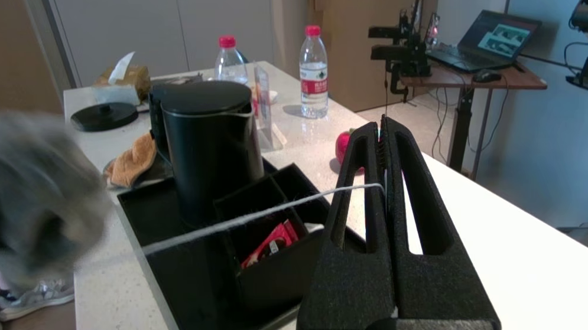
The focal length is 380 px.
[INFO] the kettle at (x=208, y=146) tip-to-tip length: 17.2 cm
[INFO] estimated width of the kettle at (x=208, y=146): 12.2 cm
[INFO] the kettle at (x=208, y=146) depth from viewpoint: 50.2 cm
